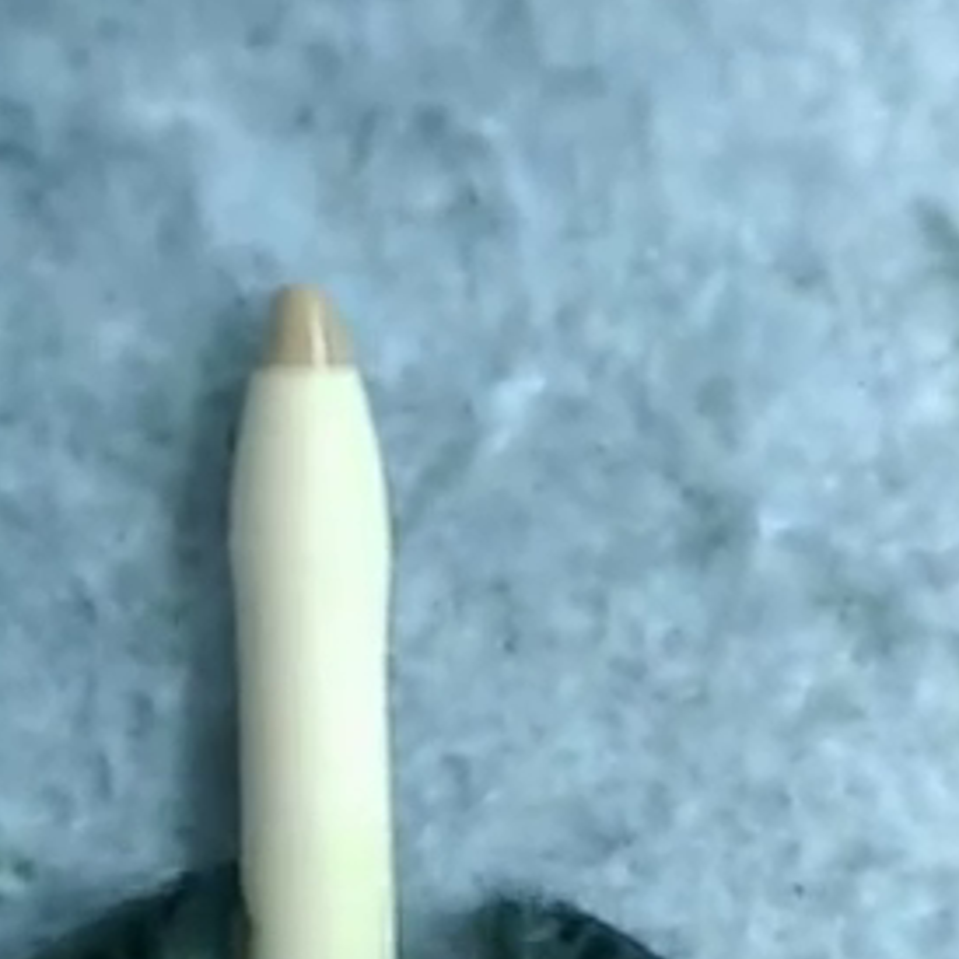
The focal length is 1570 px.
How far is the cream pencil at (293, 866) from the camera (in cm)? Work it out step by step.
True size ≈ 1.2 cm
Endpoints: (238, 868), (392, 865)
Size in pixels = √((392 − 238)² + (868 − 865)²) = 154 px
Distance = focal length × true size ÷ size in pixels = 1570 × 1.2 ÷ 154 = 12.2 cm
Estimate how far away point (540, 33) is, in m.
0.116
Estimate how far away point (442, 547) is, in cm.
12.3
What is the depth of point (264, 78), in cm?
11.5
